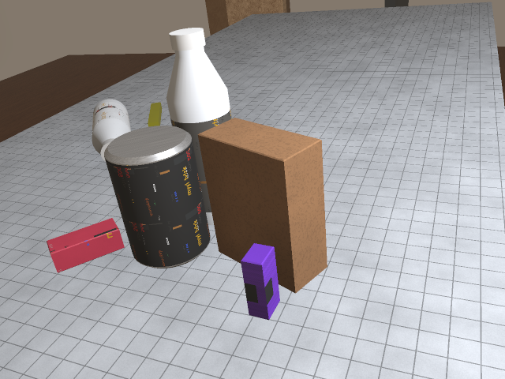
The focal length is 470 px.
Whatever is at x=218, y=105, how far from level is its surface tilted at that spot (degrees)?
90
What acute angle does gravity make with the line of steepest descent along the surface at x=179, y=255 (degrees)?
0
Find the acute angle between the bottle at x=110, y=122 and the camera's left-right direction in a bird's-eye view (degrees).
74
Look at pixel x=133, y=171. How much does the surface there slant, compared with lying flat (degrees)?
90
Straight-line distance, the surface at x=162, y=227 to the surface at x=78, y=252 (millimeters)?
97
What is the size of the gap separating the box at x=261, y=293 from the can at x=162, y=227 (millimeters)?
79
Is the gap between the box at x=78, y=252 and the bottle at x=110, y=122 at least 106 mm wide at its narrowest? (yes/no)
Yes
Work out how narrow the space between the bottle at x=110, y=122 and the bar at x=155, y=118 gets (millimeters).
28
